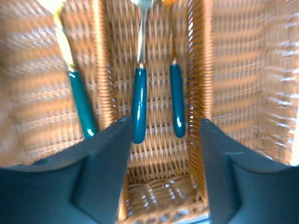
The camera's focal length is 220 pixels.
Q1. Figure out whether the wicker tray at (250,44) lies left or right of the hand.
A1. Right

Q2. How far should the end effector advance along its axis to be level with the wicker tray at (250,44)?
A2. About 12.8 cm

